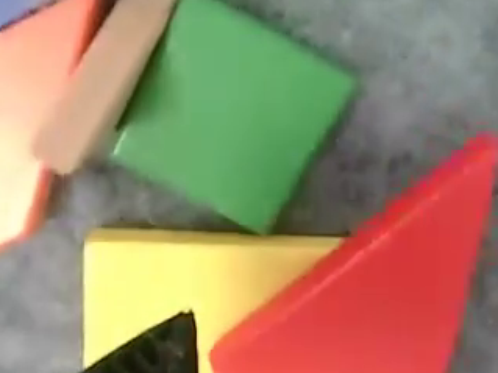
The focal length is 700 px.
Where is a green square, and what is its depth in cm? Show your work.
Location: (233, 108)
Opposite edges: (188, 197), (273, 32)
Apparent size = √((273 - 188)² + (197 - 32)²) = 186 px
Physical size ≈ 3.5 cm
Depth = focal length · physical size / apparent size = 700 · 3.5 / 186 = 13.2 cm
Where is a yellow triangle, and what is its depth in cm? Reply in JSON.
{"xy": [142, 275], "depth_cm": 14.1}
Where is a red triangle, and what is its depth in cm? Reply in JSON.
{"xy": [341, 361], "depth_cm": 13.8}
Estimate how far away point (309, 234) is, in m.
0.147
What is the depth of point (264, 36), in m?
0.128
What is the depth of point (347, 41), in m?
0.136
